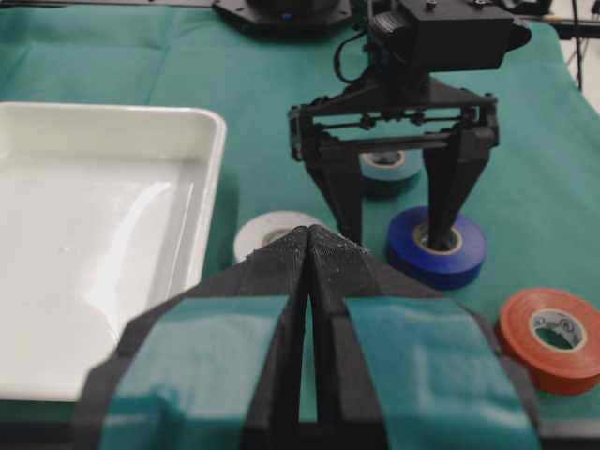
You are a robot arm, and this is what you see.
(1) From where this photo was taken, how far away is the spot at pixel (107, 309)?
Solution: around 15.5 inches
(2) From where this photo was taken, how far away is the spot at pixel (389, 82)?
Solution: around 14.3 inches
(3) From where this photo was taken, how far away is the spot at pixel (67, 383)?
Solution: around 12.5 inches
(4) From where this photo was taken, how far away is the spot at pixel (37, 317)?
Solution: around 15.3 inches
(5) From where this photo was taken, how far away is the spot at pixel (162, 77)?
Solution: around 25.2 inches
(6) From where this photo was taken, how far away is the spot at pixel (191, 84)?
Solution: around 24.8 inches
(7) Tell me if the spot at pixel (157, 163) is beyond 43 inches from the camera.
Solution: nope
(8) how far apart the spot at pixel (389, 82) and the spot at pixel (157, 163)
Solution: around 9.4 inches
